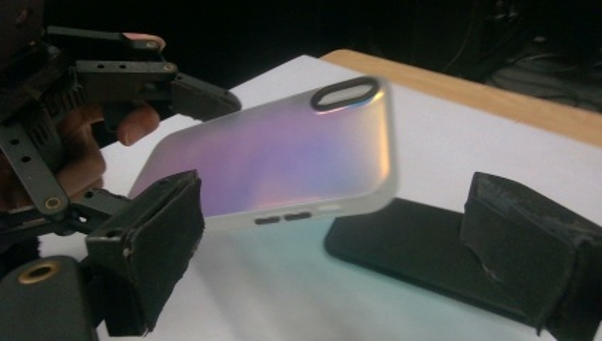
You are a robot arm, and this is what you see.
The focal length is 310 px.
Q: Give an estimate of the distance between the surface at (447, 131) and the black phone case at (418, 249). Use cm.
A: ~17.8 cm
Q: Report the depth value at the surface at (447, 131). Use cm.
A: ~36.0 cm
Q: Depth reading at the black phone case at (418, 249)? Use cm.
A: ~24.2 cm
Q: Of the surface at (497, 230) and the surface at (57, 80), which is a longer way from the camera?
A: The surface at (57, 80)
